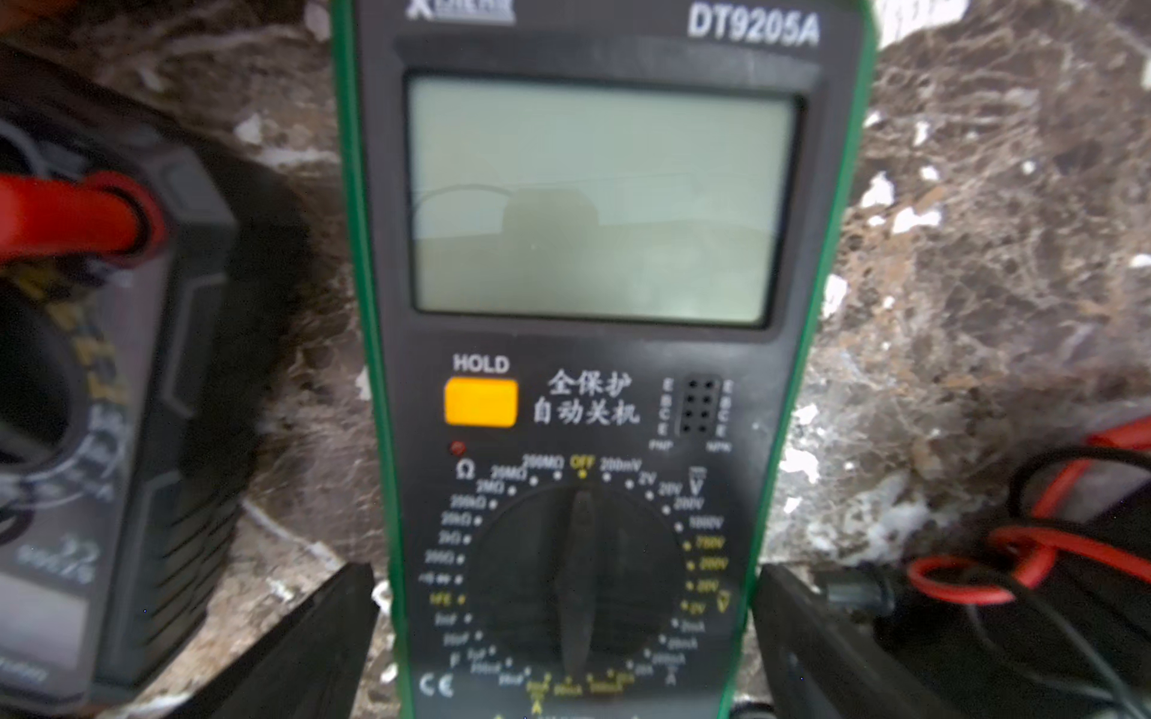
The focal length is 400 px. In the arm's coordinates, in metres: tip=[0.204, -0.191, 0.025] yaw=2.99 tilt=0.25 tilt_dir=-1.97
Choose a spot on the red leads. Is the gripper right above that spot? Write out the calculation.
Red leads: at (1034, 568)
Spot straight below the gripper: (562, 586)
Offset right in the picture: about 0.099 m
Offset up in the picture: about 0.010 m
Picture right, in the arm's axes = (cos(yaw), sin(yaw)) = (cos(2.99), sin(2.99)) = (-0.989, 0.151)
Picture up, in the arm's axes = (-sin(yaw), cos(yaw)) = (-0.151, -0.989)
Move = offset right * picture right + offset up * picture up = 0.099 * (-0.989, 0.151) + 0.010 * (-0.151, -0.989) = (-0.099, 0.005) m
Target = tip + move = (0.204, -0.191) + (-0.099, 0.005) = (0.105, -0.186) m
Distance to move = sqrt((-0.099)^2 + 0.005^2) = 0.099 m
Lined up (within 0.02 m)? 0.099 >= 0.02, so no
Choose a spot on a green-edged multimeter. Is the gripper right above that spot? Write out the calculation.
Green-edged multimeter: at (591, 373)
Spot straight below the gripper: (562, 586)
Offset right in the picture: about 0.004 m
Offset up in the picture: about 0.052 m
Picture right, in the arm's axes = (cos(yaw), sin(yaw)) = (cos(2.99), sin(2.99)) = (-0.989, 0.151)
Picture up, in the arm's axes = (-sin(yaw), cos(yaw)) = (-0.151, -0.989)
Move = offset right * picture right + offset up * picture up = 0.004 * (-0.989, 0.151) + 0.052 * (-0.151, -0.989) = (-0.012, -0.051) m
Target = tip + move = (0.204, -0.191) + (-0.012, -0.051) = (0.192, -0.242) m
Distance to move = sqrt((-0.012)^2 + (-0.051)^2) = 0.052 m
Lined up (within 0.02 m)? 0.052 >= 0.02, so no
